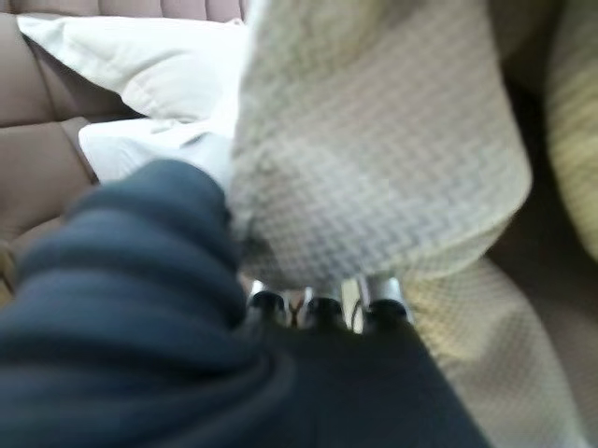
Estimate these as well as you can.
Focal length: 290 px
- the point at (196, 16)/the point at (219, 102) farther from lens: The point at (196, 16)
- depth at the point at (120, 156): 53.7 cm
- point-to-point distance the point at (219, 102)–the point at (120, 156): 20.8 cm
